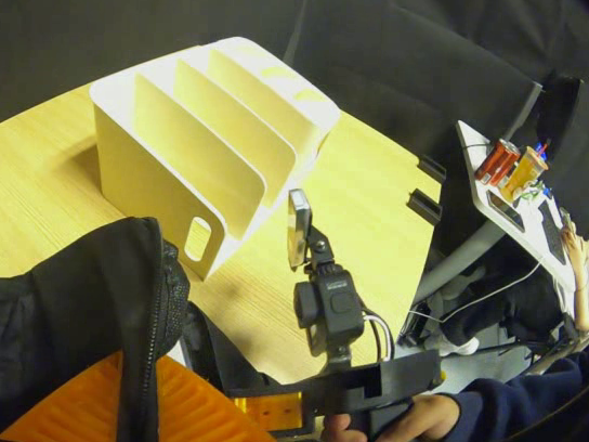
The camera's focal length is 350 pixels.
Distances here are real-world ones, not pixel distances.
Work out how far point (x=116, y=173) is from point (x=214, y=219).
about 6.8 inches
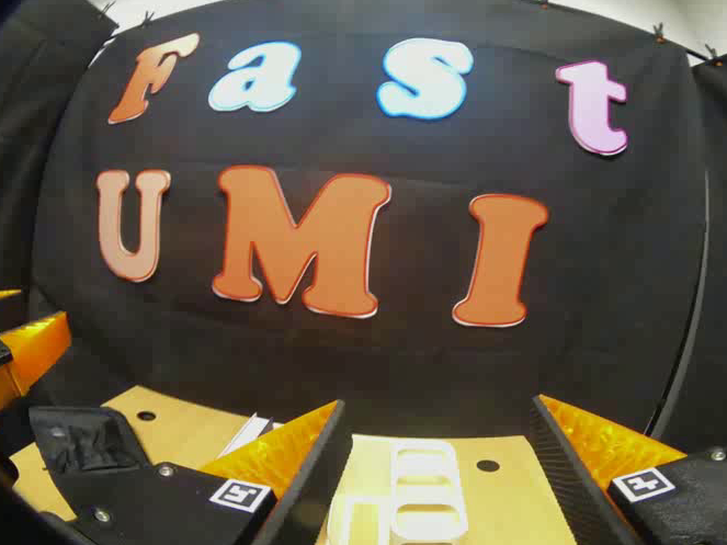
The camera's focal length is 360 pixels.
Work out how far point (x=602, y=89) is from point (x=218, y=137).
about 35.6 inches
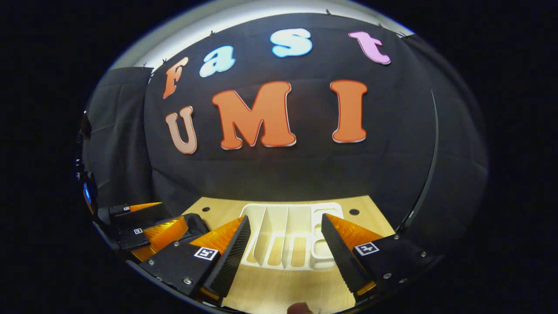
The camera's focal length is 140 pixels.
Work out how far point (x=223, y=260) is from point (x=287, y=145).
about 20.7 inches
